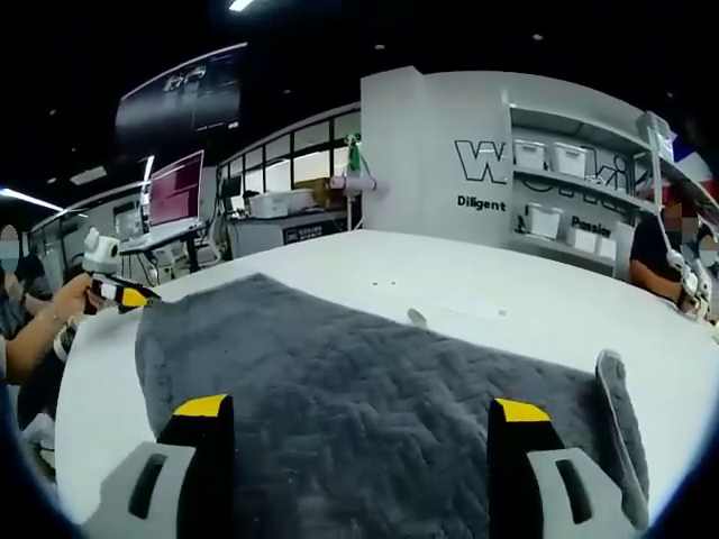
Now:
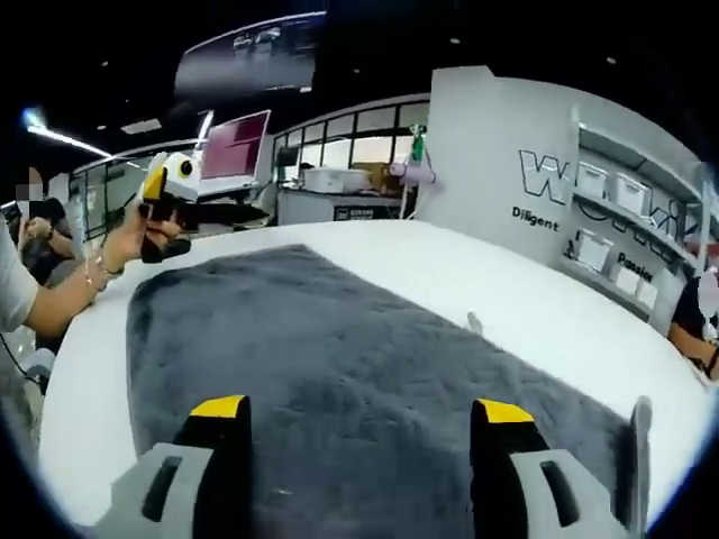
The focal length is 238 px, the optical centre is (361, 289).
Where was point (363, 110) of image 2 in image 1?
[298, 129]
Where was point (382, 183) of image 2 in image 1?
[325, 198]
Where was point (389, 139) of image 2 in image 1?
[327, 153]
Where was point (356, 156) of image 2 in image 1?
[297, 175]
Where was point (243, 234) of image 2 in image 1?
[198, 275]
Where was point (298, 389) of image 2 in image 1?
[263, 403]
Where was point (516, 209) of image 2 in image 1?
[460, 198]
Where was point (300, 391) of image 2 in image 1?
[265, 405]
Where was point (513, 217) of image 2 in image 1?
[459, 206]
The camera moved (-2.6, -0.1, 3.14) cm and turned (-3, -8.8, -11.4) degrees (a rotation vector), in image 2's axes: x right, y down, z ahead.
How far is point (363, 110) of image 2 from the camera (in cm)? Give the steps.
In image 1: (298, 129)
Lens distortion: too large to triangulate
Depth ≈ 347.3 cm
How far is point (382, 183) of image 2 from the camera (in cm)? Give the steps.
In image 1: (325, 198)
Lens distortion: too large to triangulate
Depth ≈ 256.0 cm
